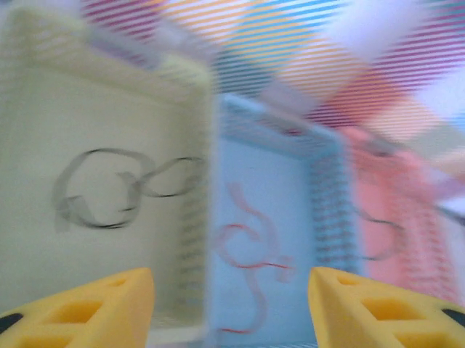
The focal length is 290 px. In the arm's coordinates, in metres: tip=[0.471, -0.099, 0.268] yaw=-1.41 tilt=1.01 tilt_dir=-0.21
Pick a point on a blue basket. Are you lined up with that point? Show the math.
Blue basket: pixel (281, 173)
Where the gripper would land, going straight down: (108, 304)
Gap right in the image: about 0.226 m
Gap up in the image: about 0.191 m
Image right, in the arm's axes = (cos(yaw), sin(yaw)) = (cos(-1.41), sin(-1.41)) = (0.160, -0.987)
Image up, in the arm's axes = (-sin(yaw), cos(yaw)) = (0.987, 0.160)
Move = gap right * image right + gap up * image up = 0.226 * (0.160, -0.987) + 0.191 * (0.987, 0.160) = (0.225, -0.193) m
Goal = tip + move = (0.471, -0.099) + (0.225, -0.193) = (0.696, -0.292) m
Length of the move = sqrt(0.225^2 + (-0.193)^2) = 0.296 m
Lined up (within 0.02 m)? 0.296 >= 0.02, so no
